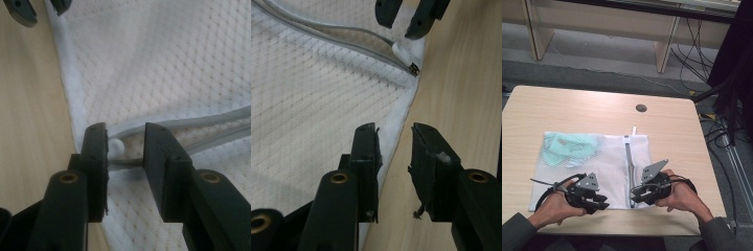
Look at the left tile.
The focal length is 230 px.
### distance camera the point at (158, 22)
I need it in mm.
173 mm

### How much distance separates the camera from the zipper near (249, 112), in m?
0.145 m

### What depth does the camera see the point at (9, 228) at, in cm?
5.3 cm

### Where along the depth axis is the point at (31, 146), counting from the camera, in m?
0.144 m

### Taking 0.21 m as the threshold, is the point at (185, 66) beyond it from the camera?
No

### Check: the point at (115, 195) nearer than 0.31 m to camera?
Yes

